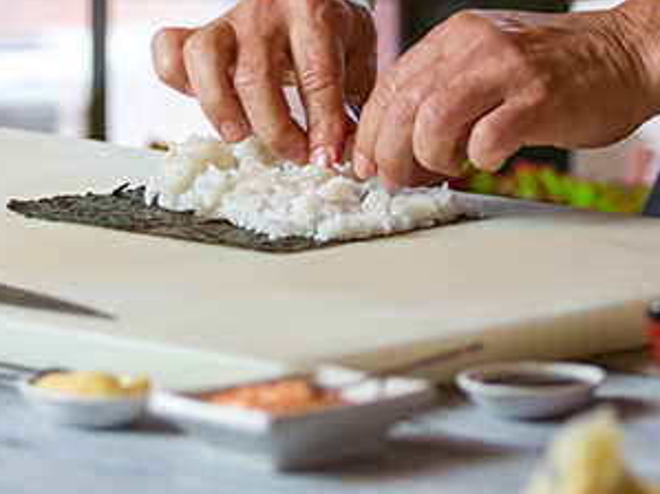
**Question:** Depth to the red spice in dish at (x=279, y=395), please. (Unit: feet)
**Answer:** The depth of the red spice in dish at (x=279, y=395) is 2.9 feet.

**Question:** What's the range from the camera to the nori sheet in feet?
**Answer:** The distance between the lens and the nori sheet is 4.1 feet.

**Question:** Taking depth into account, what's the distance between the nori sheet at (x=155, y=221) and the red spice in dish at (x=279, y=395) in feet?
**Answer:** The actual distance between the nori sheet at (x=155, y=221) and the red spice in dish at (x=279, y=395) is close to 1.2 feet.

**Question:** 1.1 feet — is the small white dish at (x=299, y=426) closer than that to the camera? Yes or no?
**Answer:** no

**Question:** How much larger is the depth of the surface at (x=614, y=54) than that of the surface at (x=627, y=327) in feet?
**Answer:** Depth-wise, the surface at (x=614, y=54) exceeds the surface at (x=627, y=327) by 0.6 feet.

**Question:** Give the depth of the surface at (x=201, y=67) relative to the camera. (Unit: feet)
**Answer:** The camera's distance to the surface at (x=201, y=67) comes out to 4.6 feet.

